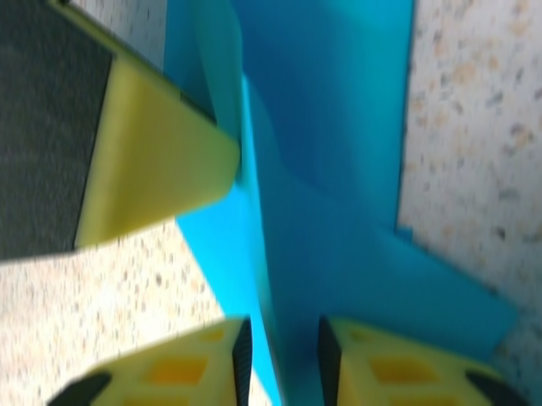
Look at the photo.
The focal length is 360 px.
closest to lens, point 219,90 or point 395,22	Point 395,22
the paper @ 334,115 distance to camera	0.10m
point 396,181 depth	0.09m
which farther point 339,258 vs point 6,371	Point 6,371
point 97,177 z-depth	0.06m
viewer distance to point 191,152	0.08m
